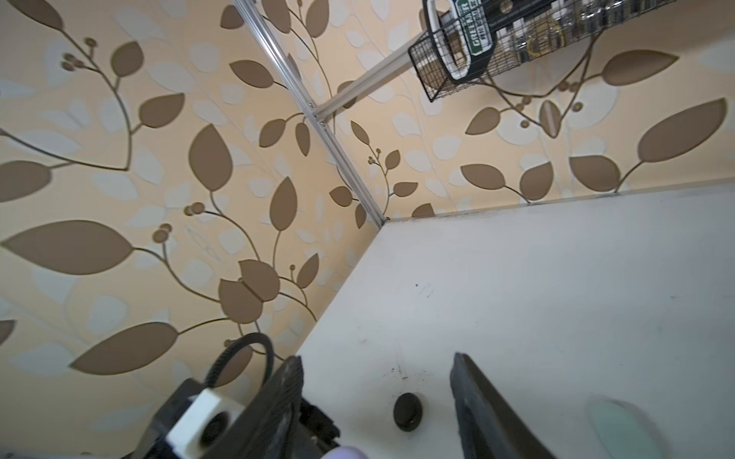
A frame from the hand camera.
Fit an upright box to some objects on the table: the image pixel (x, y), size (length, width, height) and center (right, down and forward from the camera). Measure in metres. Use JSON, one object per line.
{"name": "black round object", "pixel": [408, 409], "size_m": [0.044, 0.042, 0.020], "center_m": [0.065, 0.271, 0.412]}

